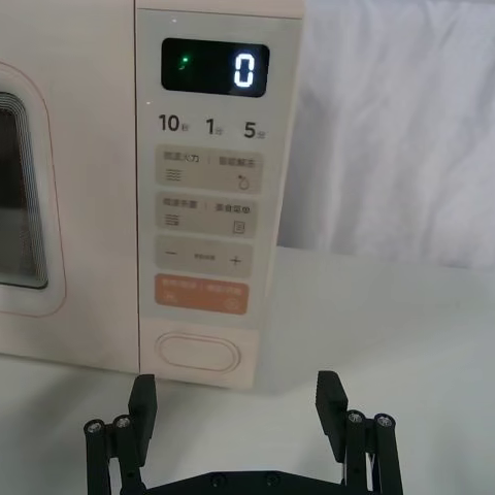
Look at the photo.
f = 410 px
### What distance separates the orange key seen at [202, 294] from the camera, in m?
approximately 0.252 m

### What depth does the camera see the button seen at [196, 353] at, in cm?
approximately 27.4 cm

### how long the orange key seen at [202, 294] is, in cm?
approximately 5.9 cm

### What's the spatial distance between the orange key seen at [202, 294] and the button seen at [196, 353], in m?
approximately 0.048 m

